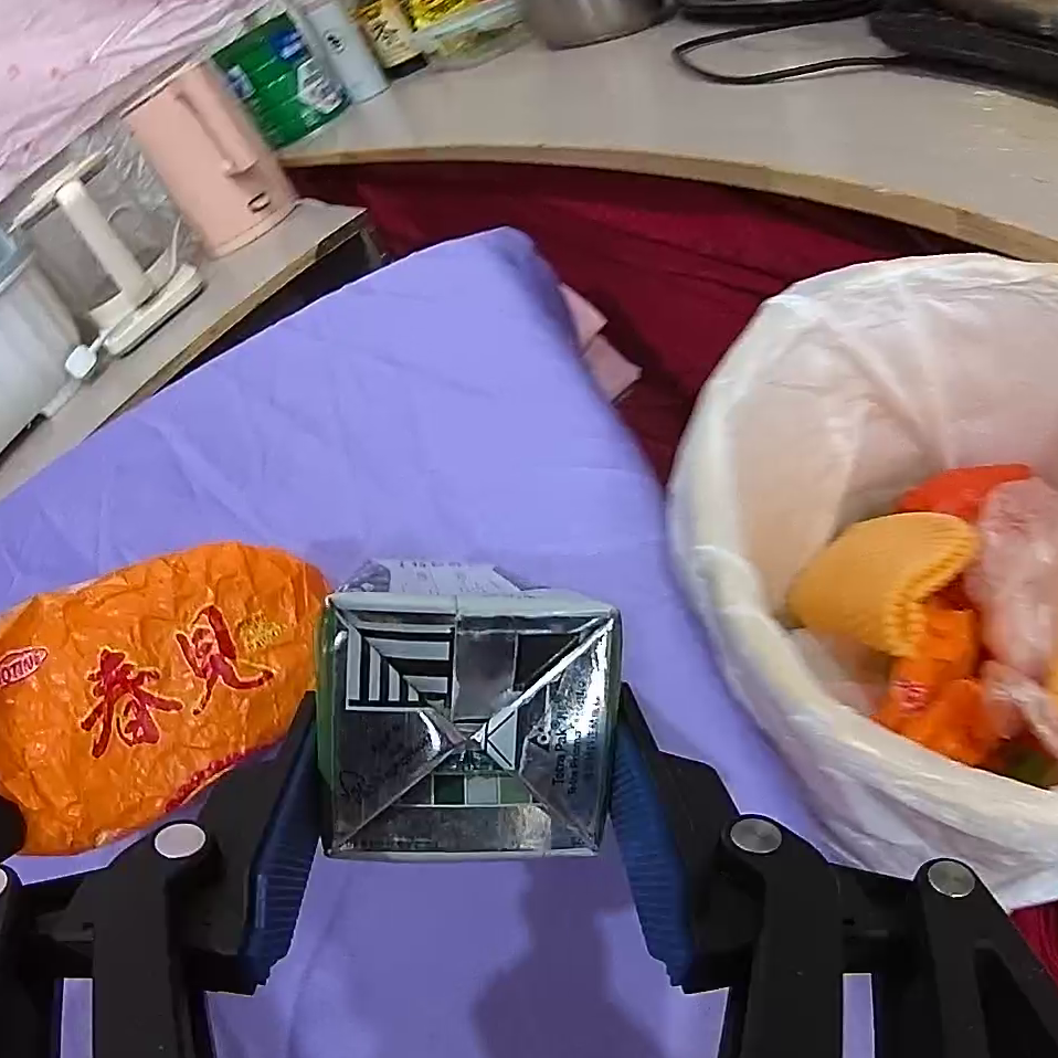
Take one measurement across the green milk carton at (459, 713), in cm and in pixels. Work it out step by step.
Physical span ≈ 4.6 cm
Edge pixels: (319, 713), (617, 713)
Apparent span = 617 - 319 = 298 px
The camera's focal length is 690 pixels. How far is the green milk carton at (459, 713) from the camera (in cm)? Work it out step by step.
Depth = focal length * physical span / apparent span = 690 * 4.6 / 298 = 10.7 cm
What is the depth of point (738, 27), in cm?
50.6
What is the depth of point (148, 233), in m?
0.813
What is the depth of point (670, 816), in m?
0.081
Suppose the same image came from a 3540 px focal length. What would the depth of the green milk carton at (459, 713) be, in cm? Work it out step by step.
Depth = focal length * physical span / apparent span = 3540 * 4.6 / 298 = 54.6 cm
